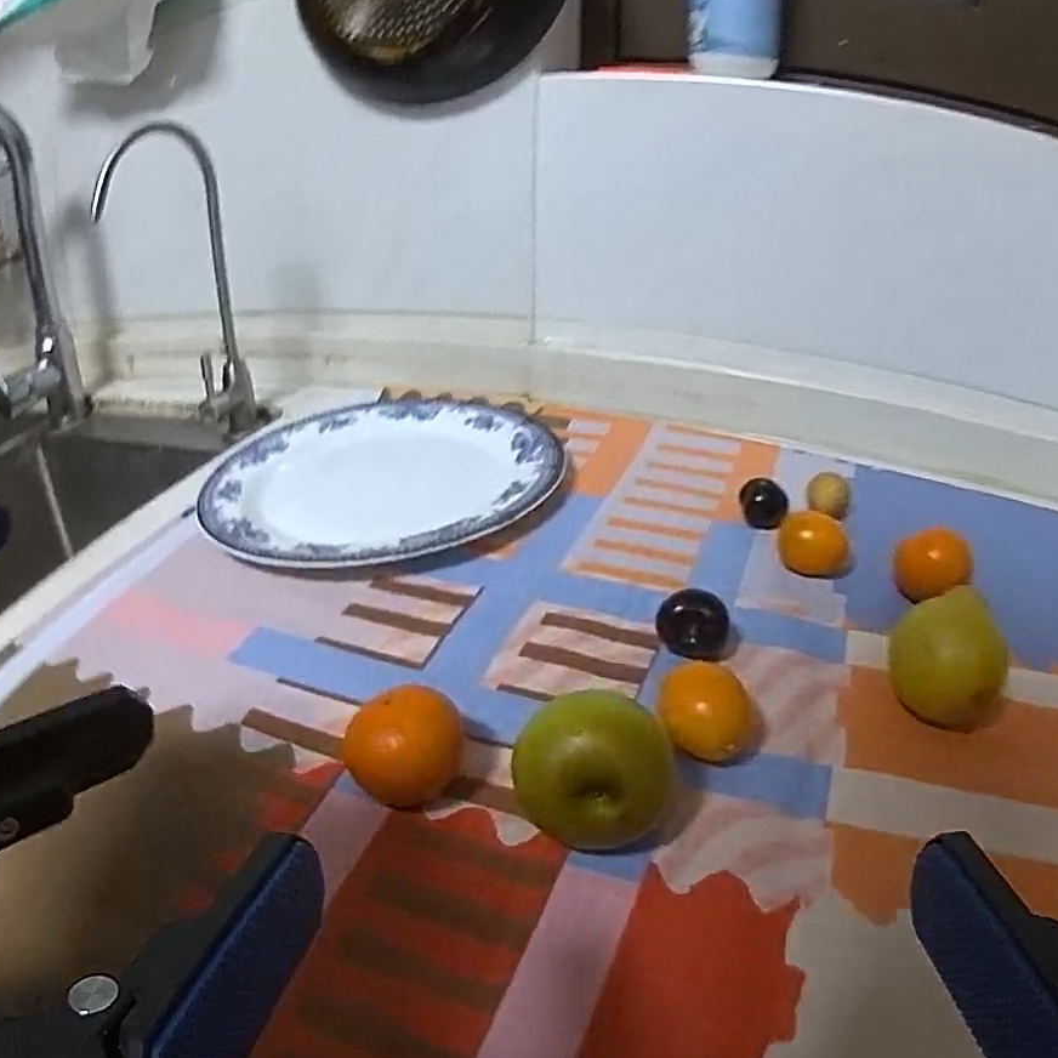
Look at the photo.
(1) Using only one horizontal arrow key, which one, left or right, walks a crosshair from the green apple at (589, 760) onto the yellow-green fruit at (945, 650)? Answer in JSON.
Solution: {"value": "right"}
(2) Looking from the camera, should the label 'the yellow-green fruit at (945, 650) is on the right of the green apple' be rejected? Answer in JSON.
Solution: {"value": "no"}
